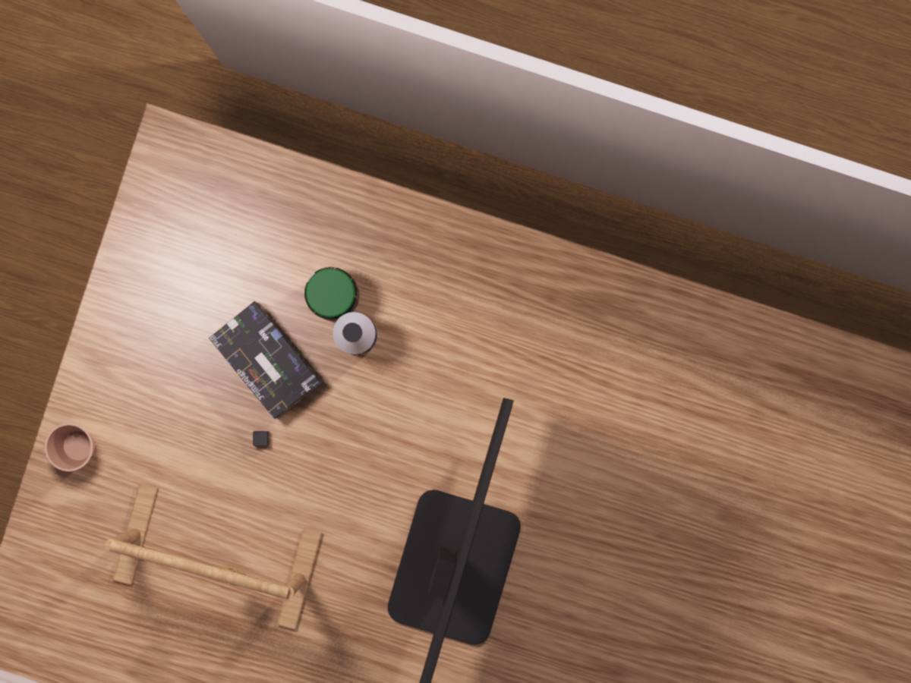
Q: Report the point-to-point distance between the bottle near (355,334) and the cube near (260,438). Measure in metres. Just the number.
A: 0.27
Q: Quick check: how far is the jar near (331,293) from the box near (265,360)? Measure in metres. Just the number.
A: 0.16
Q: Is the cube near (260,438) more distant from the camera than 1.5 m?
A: yes
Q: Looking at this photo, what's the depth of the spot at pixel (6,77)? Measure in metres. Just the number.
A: 4.21
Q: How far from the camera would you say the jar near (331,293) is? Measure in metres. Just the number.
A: 3.35
